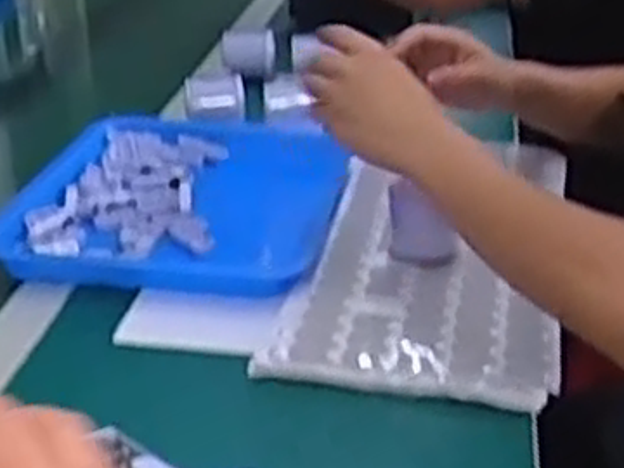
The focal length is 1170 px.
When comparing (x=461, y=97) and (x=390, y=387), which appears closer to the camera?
(x=390, y=387)

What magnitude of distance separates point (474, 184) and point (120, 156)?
1.472ft

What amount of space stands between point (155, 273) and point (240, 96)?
1.152ft

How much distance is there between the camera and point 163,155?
3.703ft

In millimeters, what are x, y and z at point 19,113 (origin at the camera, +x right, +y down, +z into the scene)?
(-543, -224, 2210)

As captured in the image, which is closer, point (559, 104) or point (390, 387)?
point (390, 387)

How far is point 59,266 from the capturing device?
935 mm

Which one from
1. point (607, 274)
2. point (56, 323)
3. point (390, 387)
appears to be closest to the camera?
point (607, 274)

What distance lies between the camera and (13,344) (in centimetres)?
86.6

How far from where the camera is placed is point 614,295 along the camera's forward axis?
0.691 meters

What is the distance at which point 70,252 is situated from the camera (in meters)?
0.945

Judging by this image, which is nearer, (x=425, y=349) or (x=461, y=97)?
(x=425, y=349)

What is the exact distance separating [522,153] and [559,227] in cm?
48.4

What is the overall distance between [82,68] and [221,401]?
1550 mm

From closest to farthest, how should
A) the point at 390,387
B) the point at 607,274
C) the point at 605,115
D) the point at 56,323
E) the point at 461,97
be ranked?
the point at 607,274
the point at 390,387
the point at 56,323
the point at 461,97
the point at 605,115

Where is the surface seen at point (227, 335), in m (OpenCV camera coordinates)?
(-0.059, 0.071, 0.828)

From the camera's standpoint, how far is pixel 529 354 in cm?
79.8

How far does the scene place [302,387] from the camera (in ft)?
2.569

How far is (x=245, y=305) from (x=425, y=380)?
0.155 meters

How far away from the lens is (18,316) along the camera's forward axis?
2.939ft

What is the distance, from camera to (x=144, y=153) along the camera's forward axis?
1123 mm

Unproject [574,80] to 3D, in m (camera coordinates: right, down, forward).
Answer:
(0.258, -0.151, 1.142)

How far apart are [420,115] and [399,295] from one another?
15.6 cm
